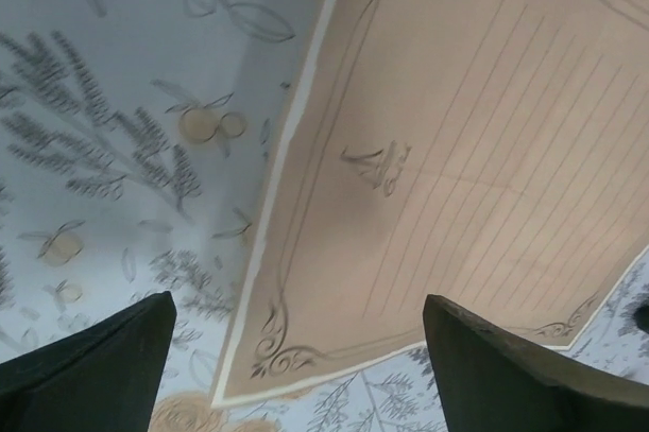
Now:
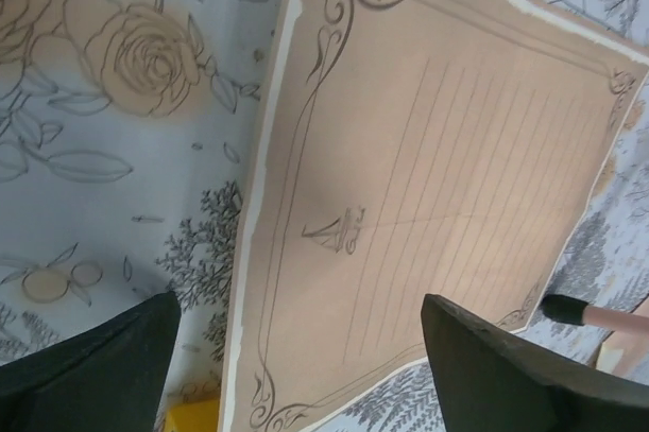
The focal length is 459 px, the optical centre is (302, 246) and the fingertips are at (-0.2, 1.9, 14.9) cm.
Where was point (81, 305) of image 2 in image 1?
[219, 155]
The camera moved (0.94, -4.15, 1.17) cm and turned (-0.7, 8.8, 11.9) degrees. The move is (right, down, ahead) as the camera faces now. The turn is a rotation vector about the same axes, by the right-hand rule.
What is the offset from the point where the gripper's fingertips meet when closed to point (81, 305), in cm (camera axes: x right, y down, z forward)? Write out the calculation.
Match in image 1: (219, 155)
Lens distortion: small
Without the rotation = (219, 155) rotated by (0.7, -8.8, -11.9) degrees = (125, 173)
Parallax in y = 173 - 305 = -132 px
Pixels from centre = 173 - 246 = -73 px
Depth = (focal length × move down - pixels from centre × move ahead) / parallax = (459 × (-4.15) - (-73) × 1.17) / (-132) = (-1904.85 - (-85.41)) / (-132) = -1819.44 / (-132) = 13.8 cm
Right of the camera = (x - centre x) × depth / focal length = (81 - 302) × 13.8 / 459 = -6.6 cm
Down from the camera = (y - centre y) × depth / focal length = (305 - 246) × 13.8 / 459 = 1.8 cm
From the fingertips = (right, down, depth) - fingertips = (-6.6, 1.8, 13.8) - (-0.2, 1.9, 14.9) = (-6.4, -0.1, -1.1) cm
Between the fingers? no
